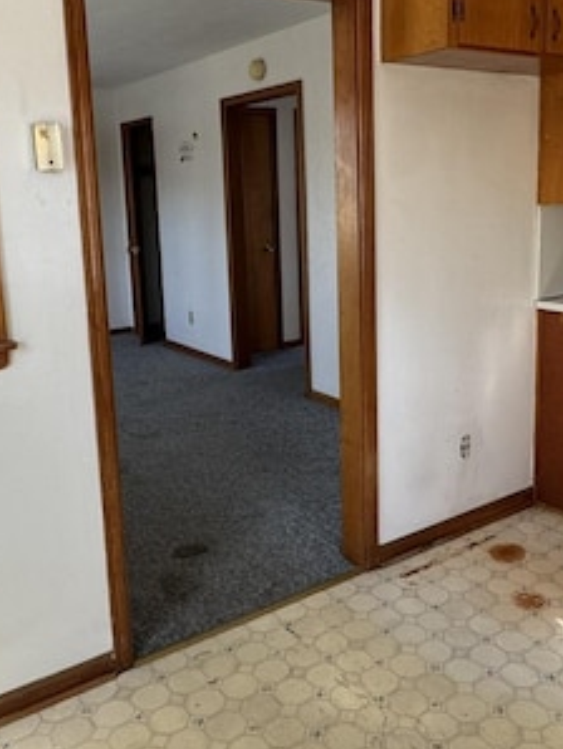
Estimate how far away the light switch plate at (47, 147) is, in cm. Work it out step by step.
Endpoints: (45, 120), (50, 173)
Physical size: about 13.4 cm
Apparent size = sqrt((50 - 45)^2 + (173 - 120)^2) = 53 px
Focal length: about 710 px
Depth = focal length * physical size / apparent size = 710 * 13.4 / 53 = 179.5 cm
